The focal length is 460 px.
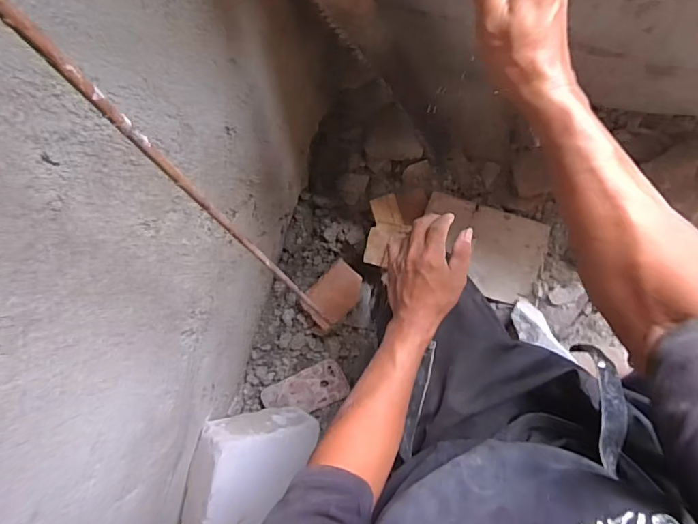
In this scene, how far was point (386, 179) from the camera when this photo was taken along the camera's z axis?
2.753 feet

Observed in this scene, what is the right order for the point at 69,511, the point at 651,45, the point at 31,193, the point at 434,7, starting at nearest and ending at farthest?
the point at 31,193, the point at 69,511, the point at 651,45, the point at 434,7

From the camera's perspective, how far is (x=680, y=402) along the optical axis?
0.265 m

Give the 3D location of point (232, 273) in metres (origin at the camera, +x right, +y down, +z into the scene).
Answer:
(-0.163, 0.017, 0.637)

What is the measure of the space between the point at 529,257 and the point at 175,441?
0.633 m

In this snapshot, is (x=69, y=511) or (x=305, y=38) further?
(x=305, y=38)

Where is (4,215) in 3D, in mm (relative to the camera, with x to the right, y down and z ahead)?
(-216, -29, 285)

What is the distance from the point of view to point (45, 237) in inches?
12.60

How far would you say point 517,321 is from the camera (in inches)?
28.91

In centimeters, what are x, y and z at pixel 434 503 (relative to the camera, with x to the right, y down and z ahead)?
(7.0, 19.8, 37.4)

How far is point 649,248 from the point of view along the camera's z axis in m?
0.314

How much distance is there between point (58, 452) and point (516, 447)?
433 millimetres

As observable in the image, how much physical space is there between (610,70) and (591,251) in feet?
1.332

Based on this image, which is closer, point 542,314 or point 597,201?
point 597,201

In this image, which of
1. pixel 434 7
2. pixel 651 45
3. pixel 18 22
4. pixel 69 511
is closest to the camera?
pixel 18 22

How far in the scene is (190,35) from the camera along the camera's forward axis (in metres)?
0.400

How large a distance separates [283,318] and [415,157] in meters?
0.374

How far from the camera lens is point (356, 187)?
0.852m

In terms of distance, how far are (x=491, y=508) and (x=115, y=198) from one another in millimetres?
381

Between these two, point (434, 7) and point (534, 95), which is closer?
point (534, 95)

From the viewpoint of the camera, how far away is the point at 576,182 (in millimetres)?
338

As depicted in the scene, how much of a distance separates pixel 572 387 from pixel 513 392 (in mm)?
65

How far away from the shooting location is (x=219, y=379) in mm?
733
